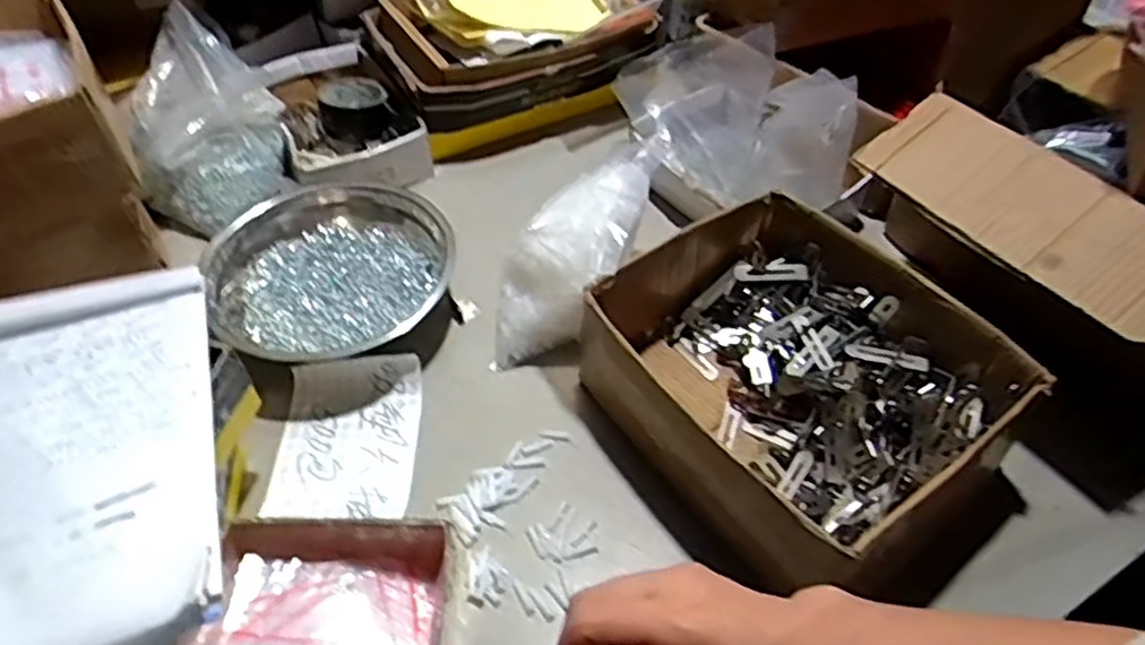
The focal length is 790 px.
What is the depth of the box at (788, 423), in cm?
70.3
